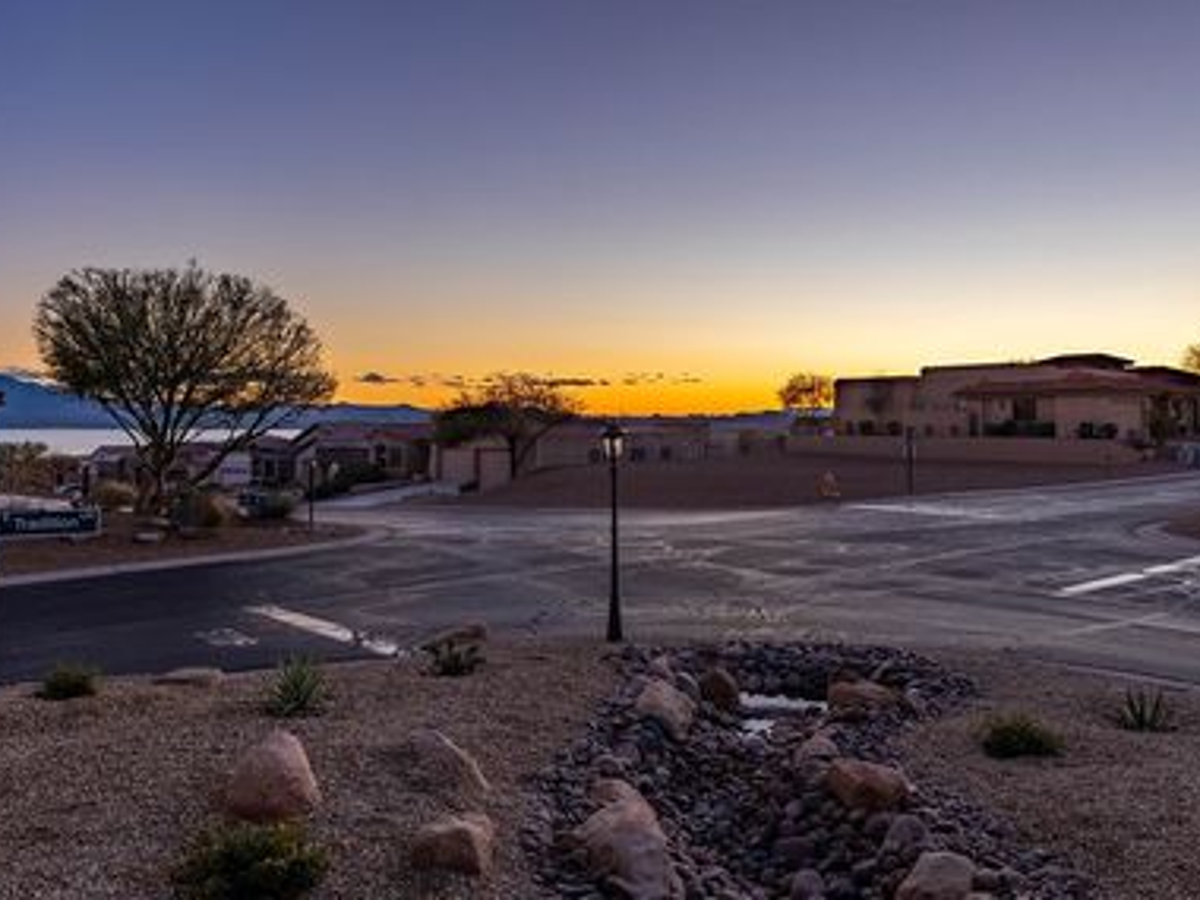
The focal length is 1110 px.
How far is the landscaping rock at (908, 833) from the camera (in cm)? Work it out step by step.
Edges: (884, 834), (929, 834)
True size ≈ 32.4 cm
Size in pixels = 929 − 884 = 45 px
Distance = focal length × true size ÷ size in pixels = 1110 × 32.4 ÷ 45 = 799.2 cm
